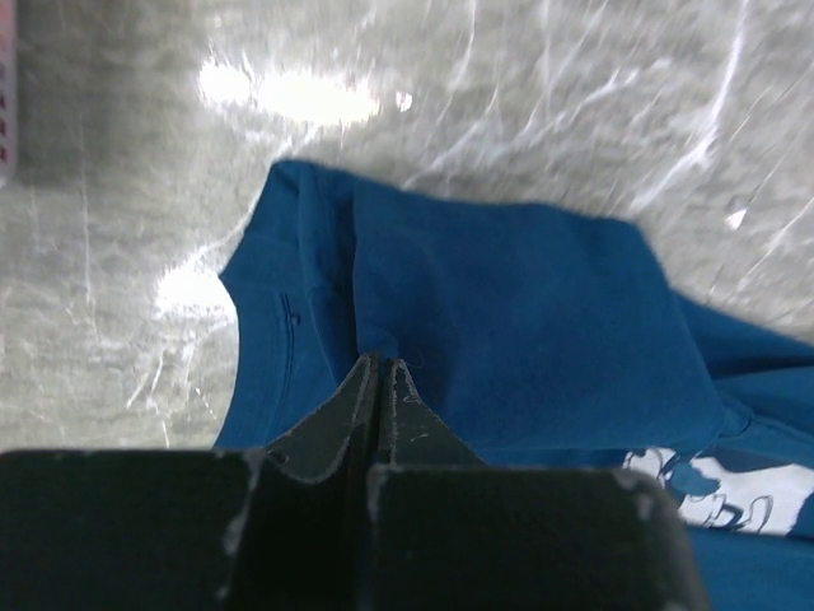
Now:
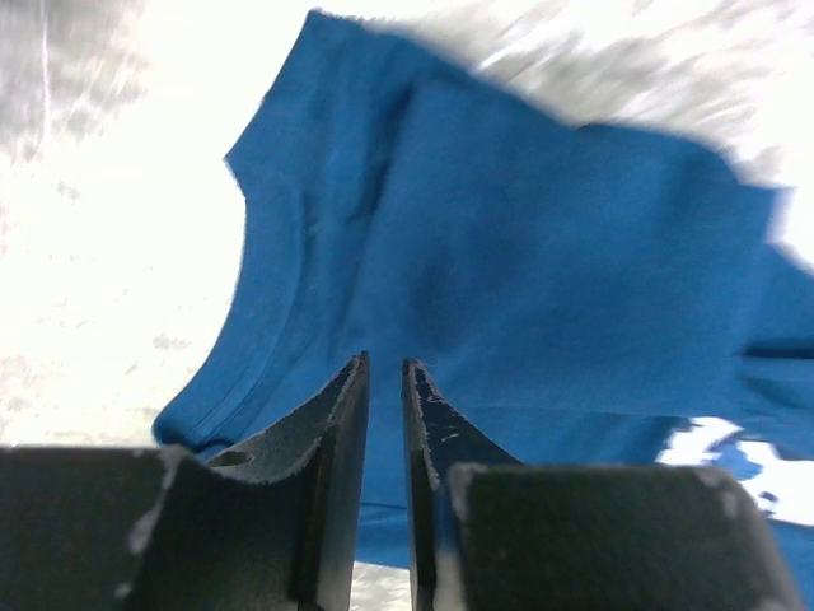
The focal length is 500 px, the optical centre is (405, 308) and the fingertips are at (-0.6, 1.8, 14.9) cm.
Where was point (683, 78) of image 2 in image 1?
[559, 174]
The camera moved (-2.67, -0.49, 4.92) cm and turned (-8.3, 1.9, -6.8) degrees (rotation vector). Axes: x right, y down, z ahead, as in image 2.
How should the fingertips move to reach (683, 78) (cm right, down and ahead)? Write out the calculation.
Match in image 1: (559, 174)
Lens distortion: small
Corrected for the turn = (559, 174) rotated by (8.3, -1.9, 6.8) degrees = (568, 114)
Shift in x = 568 - 683 = -115 px
Pixels from centre = 568 - 405 = 163 px
Depth = (focal length · move right - pixels from centre · move ahead) / shift = (500 · (-2.67) - 163 · 4.92) / (-115) = (-1335 - 801.96) / (-115) = -2136.96 / (-115) = 18.6 cm
Right of the camera ≈ 10.5 cm
Down from the camera ≈ -8.7 cm
From the fingertips = (right, down, depth) - fingertips = (10.5, -8.7, 18.6) - (-0.6, 1.8, 14.9) = (11.1, -10.5, 3.7) cm
Between the fingers? no
